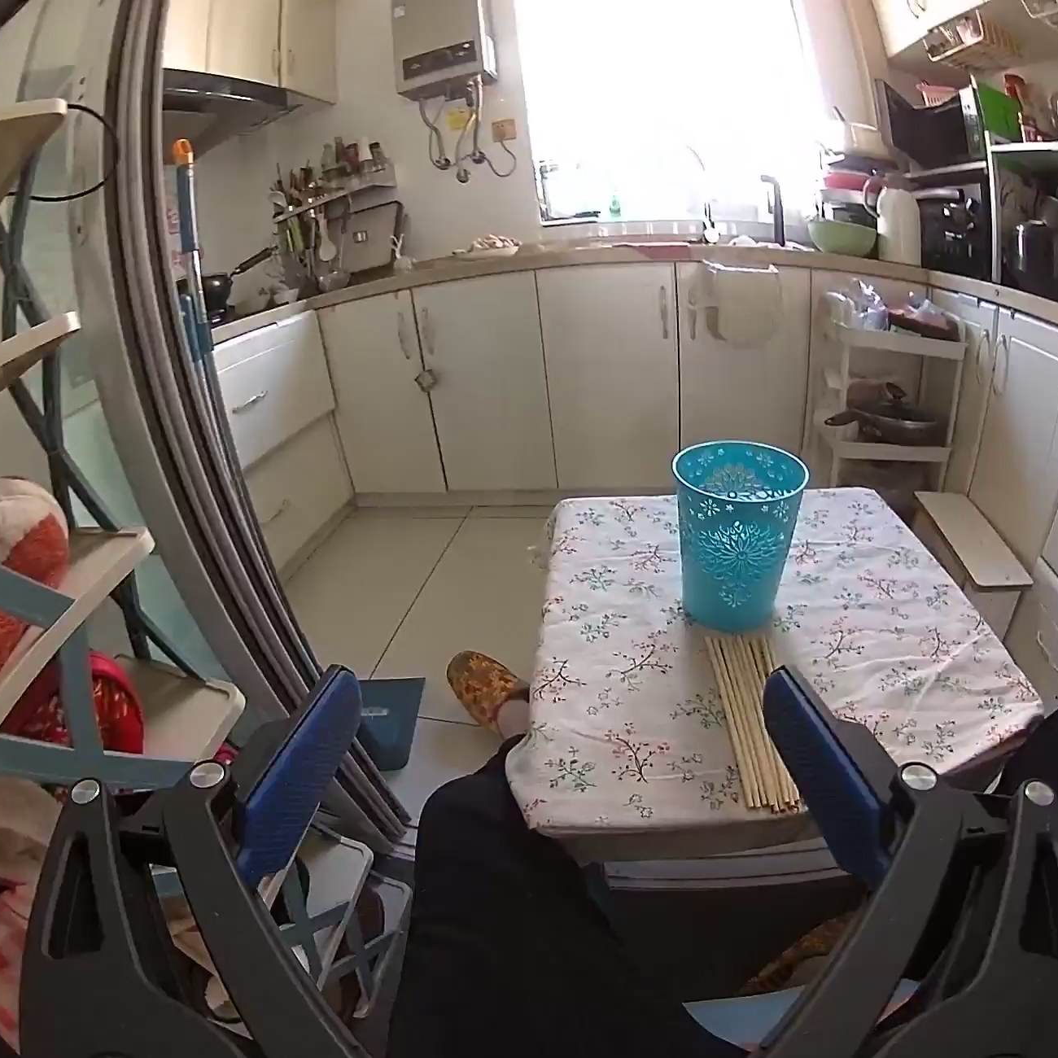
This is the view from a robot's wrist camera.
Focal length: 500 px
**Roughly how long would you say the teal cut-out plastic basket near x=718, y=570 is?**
Maybe 7.6 in.

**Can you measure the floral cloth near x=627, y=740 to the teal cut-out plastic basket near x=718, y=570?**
6.8 in

